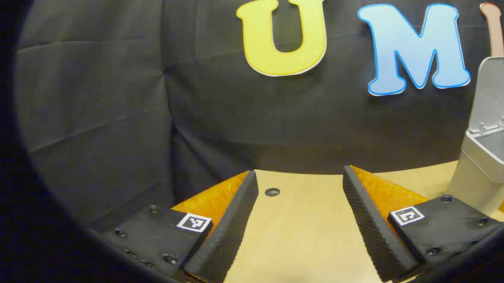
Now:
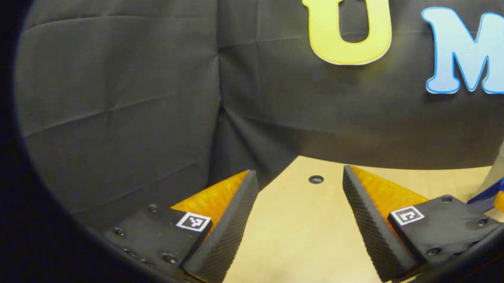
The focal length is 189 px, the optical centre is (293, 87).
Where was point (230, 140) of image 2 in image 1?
[187, 159]
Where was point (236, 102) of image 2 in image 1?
[186, 121]
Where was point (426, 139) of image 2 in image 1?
[380, 141]
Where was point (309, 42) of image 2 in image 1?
[245, 55]
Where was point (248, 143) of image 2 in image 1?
[204, 160]
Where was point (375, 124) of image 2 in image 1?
[322, 133]
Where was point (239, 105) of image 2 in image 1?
[189, 123]
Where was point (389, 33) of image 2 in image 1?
[324, 38]
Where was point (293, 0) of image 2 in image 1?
[228, 13]
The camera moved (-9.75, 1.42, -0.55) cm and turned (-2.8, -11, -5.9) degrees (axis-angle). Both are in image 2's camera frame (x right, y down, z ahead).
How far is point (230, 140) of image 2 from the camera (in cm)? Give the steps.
Match in image 1: (187, 159)
Lens distortion: too large to triangulate
Depth by eye ≈ 100.0 cm
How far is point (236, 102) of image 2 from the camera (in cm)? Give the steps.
Match in image 1: (186, 121)
Lens distortion: too large to triangulate
Depth by eye ≈ 95.4 cm
